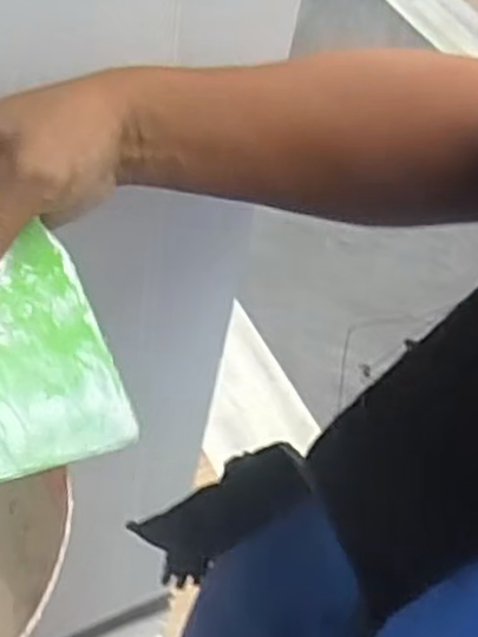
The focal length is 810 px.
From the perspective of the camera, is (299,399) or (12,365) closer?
(12,365)

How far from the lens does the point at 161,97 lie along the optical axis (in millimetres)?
394

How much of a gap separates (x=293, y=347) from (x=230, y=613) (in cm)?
191.7

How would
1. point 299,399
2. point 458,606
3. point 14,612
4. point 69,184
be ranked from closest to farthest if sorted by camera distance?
point 458,606, point 69,184, point 14,612, point 299,399

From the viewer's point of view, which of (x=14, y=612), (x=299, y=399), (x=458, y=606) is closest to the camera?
(x=458, y=606)

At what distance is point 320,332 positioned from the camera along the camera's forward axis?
7.614ft

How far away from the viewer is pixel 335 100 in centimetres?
41.7

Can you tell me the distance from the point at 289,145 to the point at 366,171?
47 millimetres

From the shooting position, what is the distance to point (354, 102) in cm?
41.9

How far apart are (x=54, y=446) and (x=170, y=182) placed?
153 millimetres

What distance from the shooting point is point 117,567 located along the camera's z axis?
144.1 centimetres

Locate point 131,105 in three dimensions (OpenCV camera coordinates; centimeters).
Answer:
(-5.2, -10.4, 38.5)

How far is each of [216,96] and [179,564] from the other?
0.36 metres

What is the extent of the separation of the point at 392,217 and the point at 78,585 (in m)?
1.11

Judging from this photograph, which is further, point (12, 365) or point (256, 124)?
point (256, 124)

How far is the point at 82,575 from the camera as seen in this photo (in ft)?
4.56

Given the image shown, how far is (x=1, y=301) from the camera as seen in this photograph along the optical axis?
0.36m

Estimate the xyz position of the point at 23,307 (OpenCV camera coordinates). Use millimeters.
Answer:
(-102, -5, 372)

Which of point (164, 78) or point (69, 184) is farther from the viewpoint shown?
point (164, 78)

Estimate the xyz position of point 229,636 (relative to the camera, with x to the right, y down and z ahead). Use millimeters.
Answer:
(-5, 147, 387)

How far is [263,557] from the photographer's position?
390 millimetres

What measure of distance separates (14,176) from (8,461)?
123 millimetres

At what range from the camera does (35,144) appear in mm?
345
